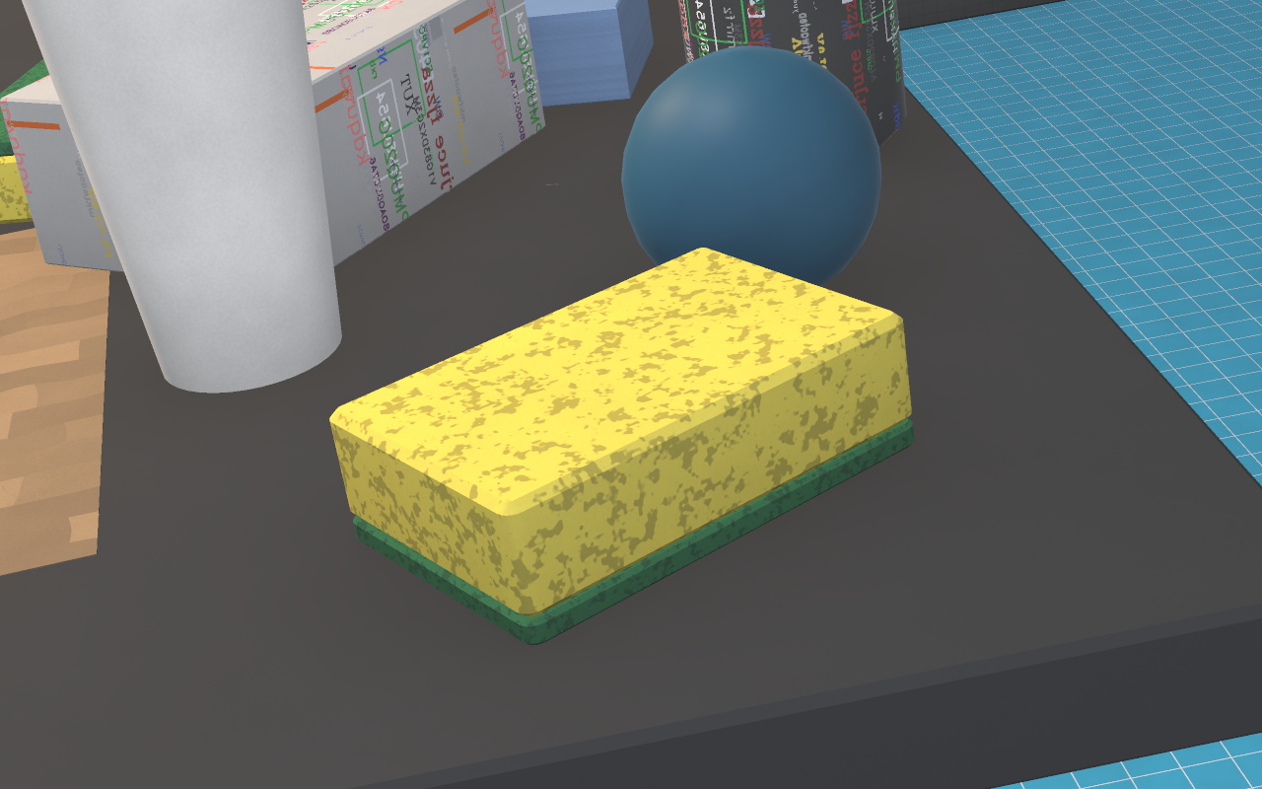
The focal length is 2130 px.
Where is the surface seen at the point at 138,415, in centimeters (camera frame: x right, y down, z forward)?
(-12.8, 0.5, 55.1)

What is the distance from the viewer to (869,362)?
1.507ft

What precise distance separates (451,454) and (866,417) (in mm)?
93

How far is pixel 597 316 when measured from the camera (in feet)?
1.590

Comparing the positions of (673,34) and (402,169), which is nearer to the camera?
(402,169)

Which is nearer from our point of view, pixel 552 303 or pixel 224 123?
pixel 224 123

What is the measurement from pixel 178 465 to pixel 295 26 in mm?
113

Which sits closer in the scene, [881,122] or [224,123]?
[224,123]

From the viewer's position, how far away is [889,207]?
1.985 feet

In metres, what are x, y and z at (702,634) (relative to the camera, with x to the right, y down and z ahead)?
(0.014, 0.047, 0.419)

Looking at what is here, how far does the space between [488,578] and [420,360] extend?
0.141 m

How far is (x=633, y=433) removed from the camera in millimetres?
430

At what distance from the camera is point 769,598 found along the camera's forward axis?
0.428 m

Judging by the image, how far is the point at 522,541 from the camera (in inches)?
16.27

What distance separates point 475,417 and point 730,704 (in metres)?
0.089

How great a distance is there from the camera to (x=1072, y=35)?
11.180ft

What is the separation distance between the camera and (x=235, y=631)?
446mm
